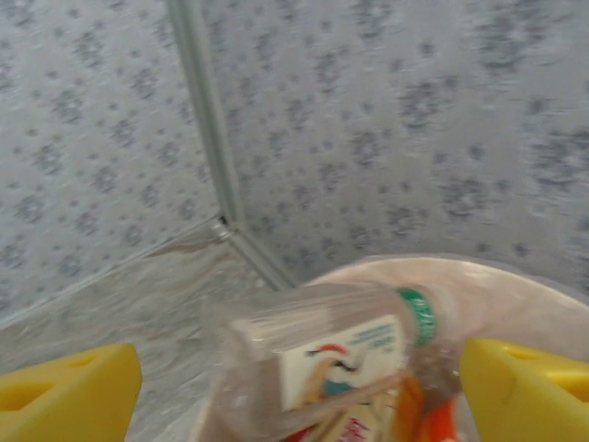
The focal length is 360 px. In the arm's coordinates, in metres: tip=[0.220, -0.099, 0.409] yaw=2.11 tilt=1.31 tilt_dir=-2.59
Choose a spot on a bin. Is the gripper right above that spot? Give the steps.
Bin: at (515, 286)
Where the gripper would land: below the image
Gap right in the image ≈ 0.133 m
Gap up in the image ≈ 0.098 m
Image right, in the arm's axes = (cos(yaw), sin(yaw)) = (cos(2.11), sin(2.11)) = (-0.513, 0.858)
Image up, in the arm's axes = (-sin(yaw), cos(yaw)) = (-0.858, -0.513)
Move = gap right × image right + gap up × image up = 0.133 × (-0.513, 0.858) + 0.098 × (-0.858, -0.513) = (-0.152, 0.064) m
New position = tip + move = (0.220, -0.099) + (-0.152, 0.064) = (0.068, -0.035) m
Length of the move = √((-0.152)² + 0.064²) = 0.165 m
Lined up (within 0.02 m)? 0.165 ≥ 0.02, so no
